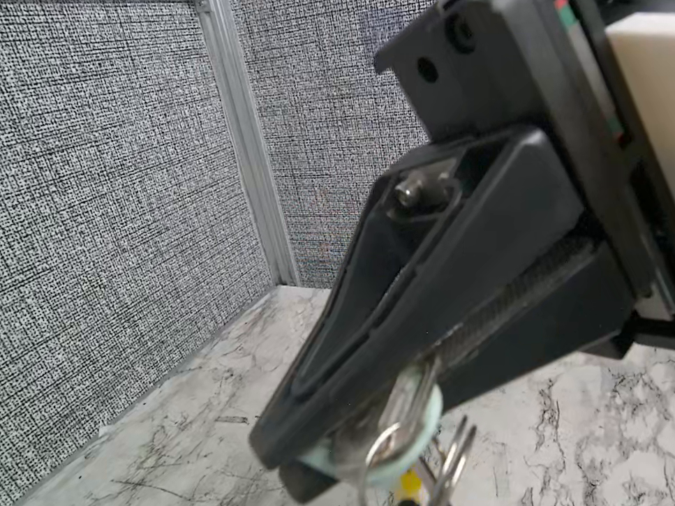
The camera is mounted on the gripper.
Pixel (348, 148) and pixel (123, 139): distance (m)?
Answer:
The distance is about 0.311 metres.
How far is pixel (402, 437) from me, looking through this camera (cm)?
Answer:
The depth is 8.1 centimetres.
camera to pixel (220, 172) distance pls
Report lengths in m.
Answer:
0.814 metres or so.
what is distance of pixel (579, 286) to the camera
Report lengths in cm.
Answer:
Approximately 9.1 centimetres.
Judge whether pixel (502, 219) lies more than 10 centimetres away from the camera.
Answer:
Nope.
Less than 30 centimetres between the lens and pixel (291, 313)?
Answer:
Nope.
